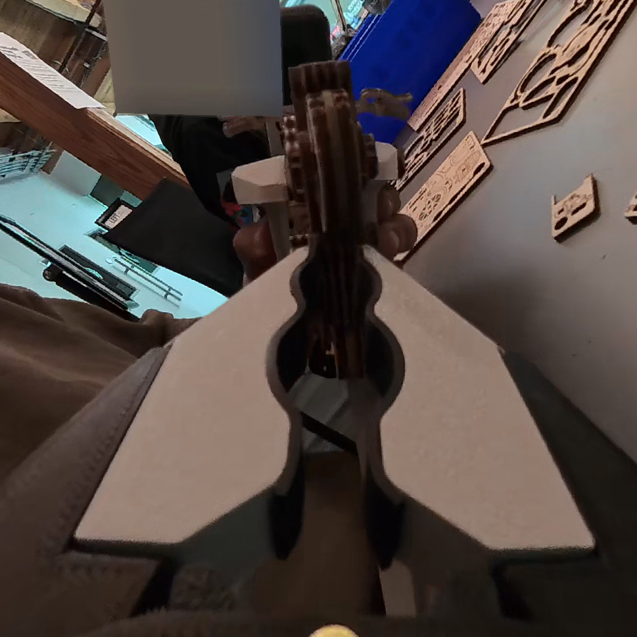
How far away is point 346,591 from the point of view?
0.747 ft

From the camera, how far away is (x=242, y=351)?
95 mm

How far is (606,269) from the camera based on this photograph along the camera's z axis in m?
0.192

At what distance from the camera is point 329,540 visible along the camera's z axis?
0.258 meters

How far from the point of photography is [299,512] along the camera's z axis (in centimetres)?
8.2

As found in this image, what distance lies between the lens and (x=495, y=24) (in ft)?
1.794
